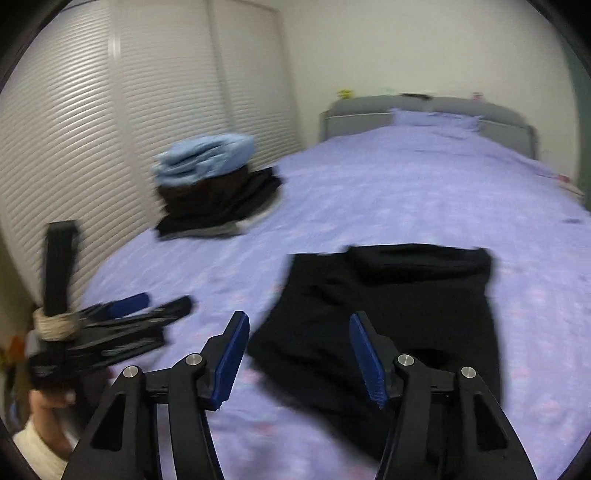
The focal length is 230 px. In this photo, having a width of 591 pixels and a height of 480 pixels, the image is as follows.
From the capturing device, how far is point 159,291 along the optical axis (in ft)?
1.247

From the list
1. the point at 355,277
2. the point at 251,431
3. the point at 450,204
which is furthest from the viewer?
the point at 450,204

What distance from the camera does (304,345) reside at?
0.221 m

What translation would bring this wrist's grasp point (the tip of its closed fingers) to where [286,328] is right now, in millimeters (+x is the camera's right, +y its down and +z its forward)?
(-15, 46, 115)

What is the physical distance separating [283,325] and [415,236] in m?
0.268

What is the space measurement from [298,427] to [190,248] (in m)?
0.460

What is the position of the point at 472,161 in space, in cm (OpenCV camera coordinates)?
(83.9, -45.1, 79.5)

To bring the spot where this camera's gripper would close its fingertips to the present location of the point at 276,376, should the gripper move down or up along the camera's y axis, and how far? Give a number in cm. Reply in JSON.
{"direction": "down", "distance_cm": 8.2}

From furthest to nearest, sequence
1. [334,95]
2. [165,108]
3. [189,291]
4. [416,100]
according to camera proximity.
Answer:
[334,95]
[416,100]
[165,108]
[189,291]

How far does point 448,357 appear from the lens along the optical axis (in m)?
0.170

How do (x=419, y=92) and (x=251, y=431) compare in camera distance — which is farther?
(x=419, y=92)

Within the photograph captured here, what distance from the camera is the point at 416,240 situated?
0.348 meters

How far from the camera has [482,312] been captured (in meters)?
0.206

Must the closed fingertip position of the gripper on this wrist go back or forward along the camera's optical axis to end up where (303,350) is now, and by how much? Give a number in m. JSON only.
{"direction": "forward", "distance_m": 0.086}

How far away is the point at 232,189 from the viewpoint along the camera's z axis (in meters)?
0.497

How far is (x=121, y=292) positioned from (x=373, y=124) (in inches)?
74.04

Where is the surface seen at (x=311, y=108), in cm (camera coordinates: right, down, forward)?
(13.0, -155.1, 205.5)

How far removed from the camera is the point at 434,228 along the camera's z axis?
0.373 meters

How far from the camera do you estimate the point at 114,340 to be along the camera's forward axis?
10.9 centimetres

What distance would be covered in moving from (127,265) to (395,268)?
0.644 meters

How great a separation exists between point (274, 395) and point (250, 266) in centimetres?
23.8

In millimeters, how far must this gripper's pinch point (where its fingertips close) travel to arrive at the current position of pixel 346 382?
101

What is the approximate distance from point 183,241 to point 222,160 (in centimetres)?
24.5

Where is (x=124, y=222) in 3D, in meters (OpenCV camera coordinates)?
(-1.033, -0.186, 1.041)

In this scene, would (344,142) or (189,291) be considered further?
(344,142)

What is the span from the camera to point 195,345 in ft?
0.897

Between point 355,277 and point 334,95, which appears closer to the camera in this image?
point 355,277
